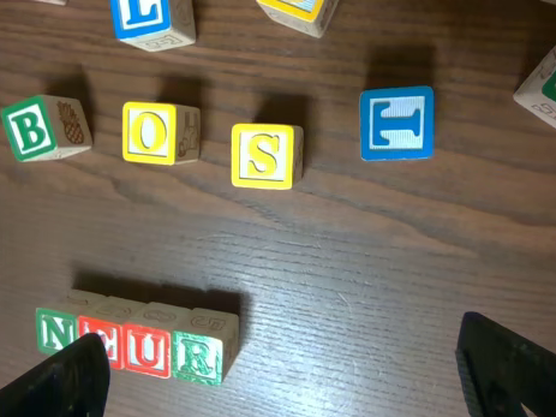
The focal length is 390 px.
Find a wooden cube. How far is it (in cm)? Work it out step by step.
Location: (205, 337)
Opposite edges: (198, 383), (211, 310)
Size in the image = √((211 - 198)² + (383 - 310)²) = 74 px
Actual size ≈ 4.0 cm
Distance = focal length × actual size / size in the image = 390 × 4.0 / 74 = 21.1 cm
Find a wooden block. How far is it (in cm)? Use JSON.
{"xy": [46, 121], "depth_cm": 20.8}
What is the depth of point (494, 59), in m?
0.180
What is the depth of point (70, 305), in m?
0.240
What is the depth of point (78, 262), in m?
0.258
